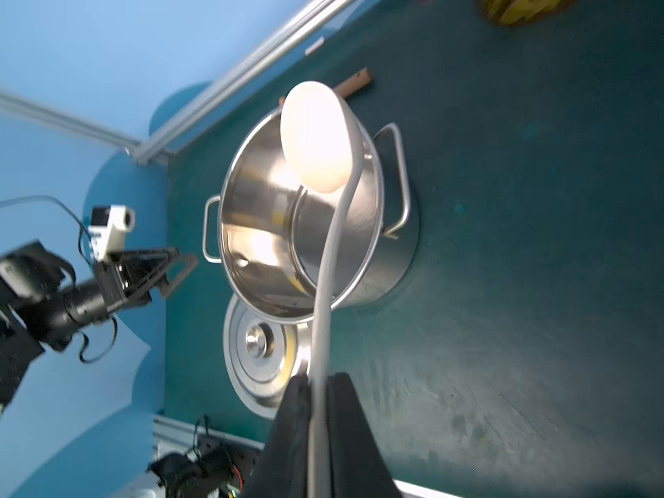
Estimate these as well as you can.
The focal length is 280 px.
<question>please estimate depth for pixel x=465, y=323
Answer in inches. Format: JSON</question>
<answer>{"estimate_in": 15.1}</answer>
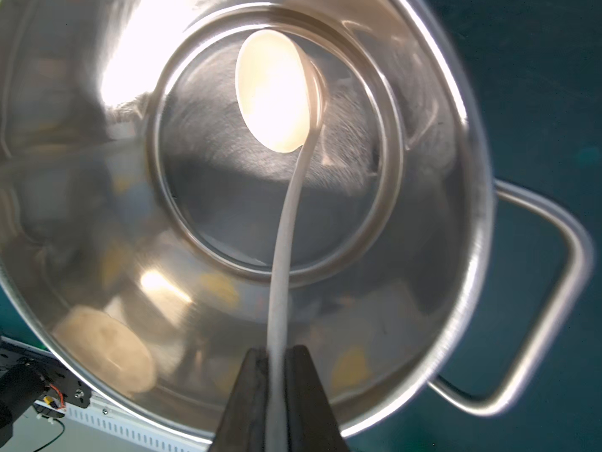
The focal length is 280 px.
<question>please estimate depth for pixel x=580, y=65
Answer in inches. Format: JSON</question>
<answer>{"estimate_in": 9.5}</answer>
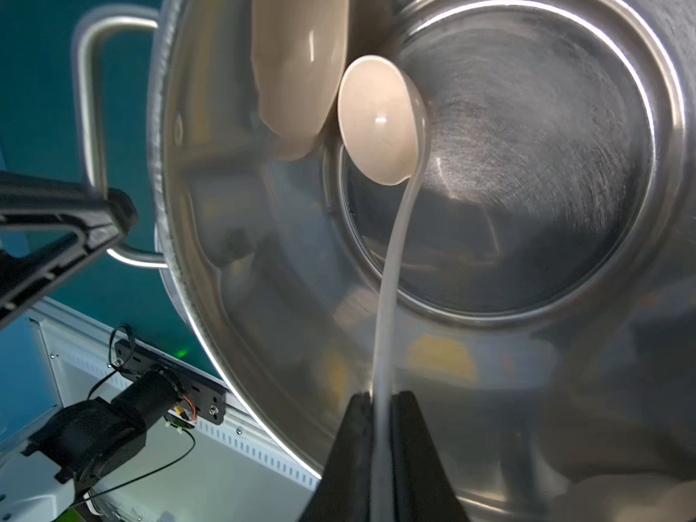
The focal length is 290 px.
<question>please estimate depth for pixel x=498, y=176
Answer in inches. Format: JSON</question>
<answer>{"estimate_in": 8.5}</answer>
